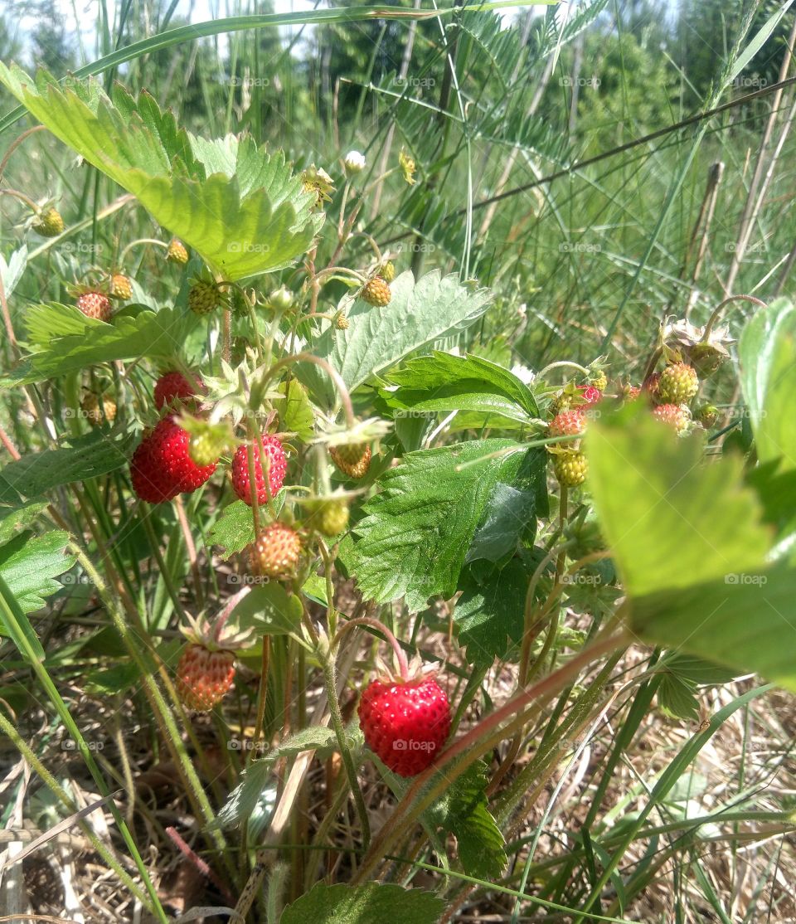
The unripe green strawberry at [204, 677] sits 151 millimeters from the camera.
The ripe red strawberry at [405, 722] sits 152 millimeters from the camera.
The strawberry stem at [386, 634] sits 151 millimeters from the camera.
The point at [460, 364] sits 177 millimeters from the camera.
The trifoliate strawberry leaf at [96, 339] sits 168 millimeters from the camera.
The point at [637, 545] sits 101 millimeters from the camera.
